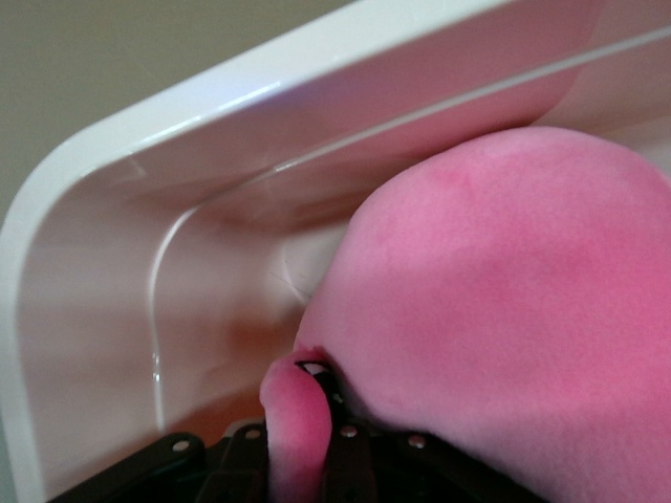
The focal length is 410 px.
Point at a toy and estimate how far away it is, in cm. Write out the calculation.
Pixel: (503, 304)
Edge pixels: (465, 144), (465, 451)
Size in the image = 451 − 144 = 307 px
Actual size ≈ 8.8 cm
Distance = focal length × actual size ÷ size in the image = 410 × 8.8 ÷ 307 = 11.8 cm
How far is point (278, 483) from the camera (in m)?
0.10
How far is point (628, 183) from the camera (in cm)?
10.4
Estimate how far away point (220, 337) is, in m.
0.19
